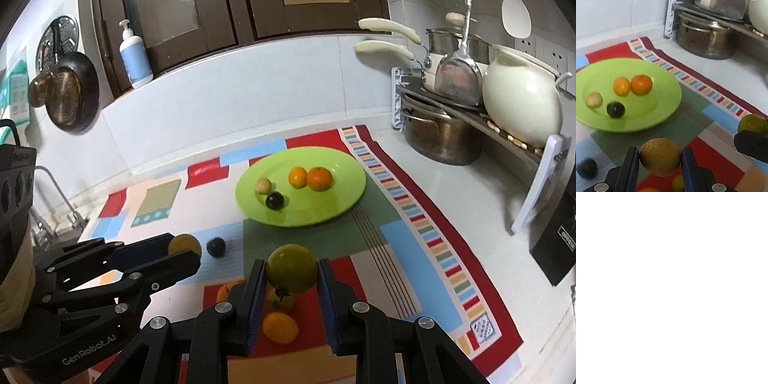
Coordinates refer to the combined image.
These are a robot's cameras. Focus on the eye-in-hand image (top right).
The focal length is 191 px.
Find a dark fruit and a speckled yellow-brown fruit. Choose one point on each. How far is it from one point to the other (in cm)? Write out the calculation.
Dark fruit: pixel (615, 109), depth ≈ 29.5 cm
Speckled yellow-brown fruit: pixel (659, 156), depth ≈ 11.6 cm
Offset in the image plane ≈ 7.3 cm
Depth offset = 29.5 − 11.6 = 17.9 cm
Distance = √(offset in the image plane² + depth offset²) = √(7.3² + 17.9²) = 19.3 cm
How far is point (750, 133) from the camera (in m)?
0.133
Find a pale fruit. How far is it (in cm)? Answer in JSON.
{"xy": [594, 99], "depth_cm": 31.2}
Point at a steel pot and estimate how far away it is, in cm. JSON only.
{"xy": [705, 39], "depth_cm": 49.1}
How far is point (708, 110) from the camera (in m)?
0.358
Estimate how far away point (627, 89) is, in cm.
34.7
